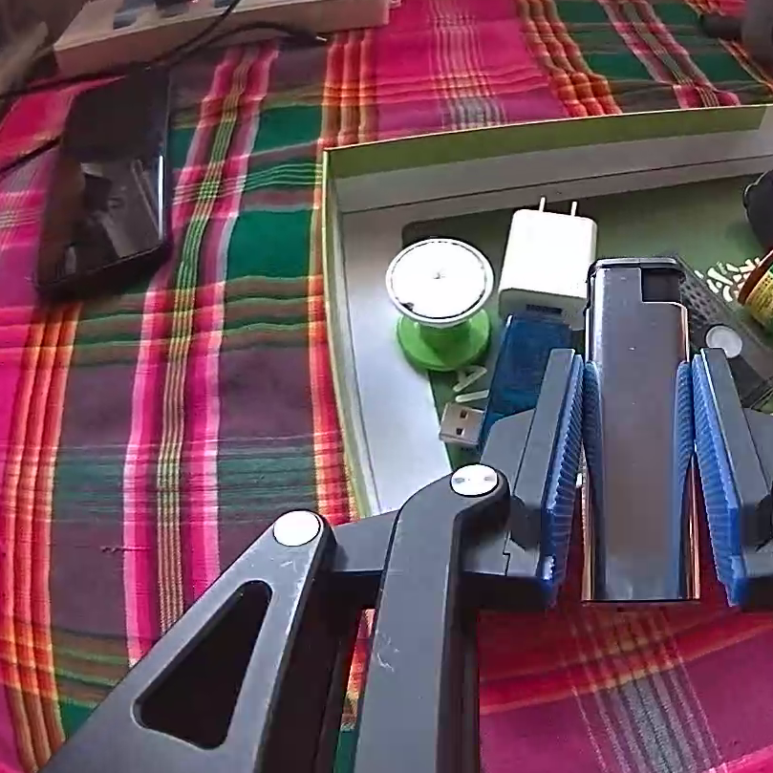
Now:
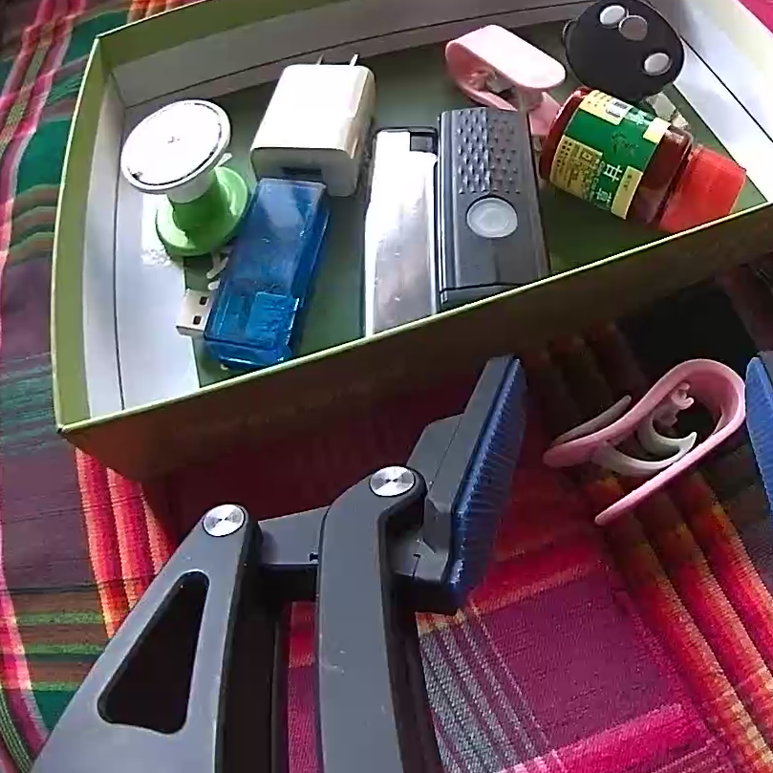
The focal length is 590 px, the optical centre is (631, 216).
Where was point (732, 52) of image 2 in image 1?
out of view
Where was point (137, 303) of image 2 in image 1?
[382, 405]
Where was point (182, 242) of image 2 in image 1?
[429, 358]
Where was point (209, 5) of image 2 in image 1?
[439, 138]
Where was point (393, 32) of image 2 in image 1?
[597, 177]
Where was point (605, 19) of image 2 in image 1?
out of view
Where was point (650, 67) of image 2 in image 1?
out of view
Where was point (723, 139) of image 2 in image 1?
out of view
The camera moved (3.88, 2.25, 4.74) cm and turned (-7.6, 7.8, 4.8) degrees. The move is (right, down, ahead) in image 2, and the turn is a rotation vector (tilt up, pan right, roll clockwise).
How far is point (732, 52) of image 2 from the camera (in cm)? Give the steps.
Same point in image 1: out of view, so can't triangulate
Depth by eye ≈ 23.3 cm
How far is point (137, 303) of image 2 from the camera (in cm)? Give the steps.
Same point in image 1: (382, 405)
Lens distortion: too large to triangulate
Depth by eye ≈ 12.1 cm
